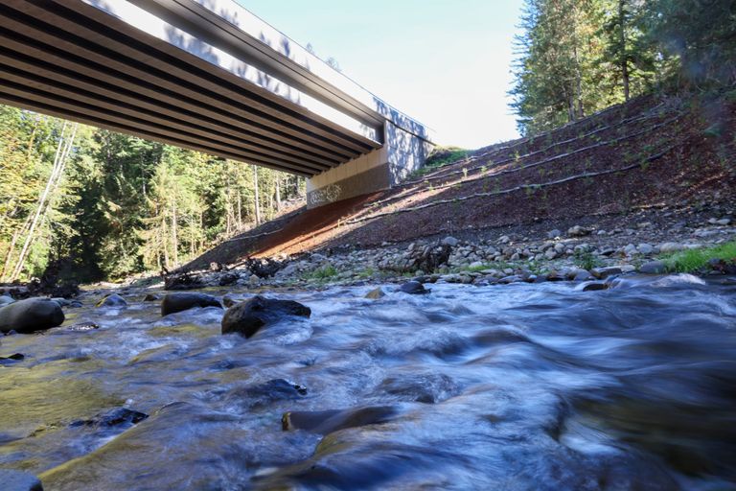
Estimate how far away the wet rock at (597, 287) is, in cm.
479.1
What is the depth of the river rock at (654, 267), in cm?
504.3
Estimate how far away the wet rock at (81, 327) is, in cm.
465.2
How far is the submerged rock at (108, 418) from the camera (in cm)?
177.6
